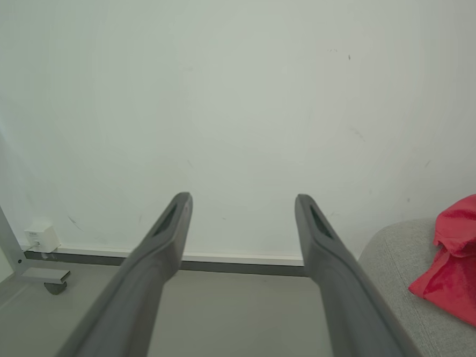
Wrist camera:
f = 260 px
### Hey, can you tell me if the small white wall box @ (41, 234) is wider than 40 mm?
Yep.

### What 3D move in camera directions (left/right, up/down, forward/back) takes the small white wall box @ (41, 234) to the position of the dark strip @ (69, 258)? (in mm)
58 mm to the right, 100 mm down, 63 mm forward.

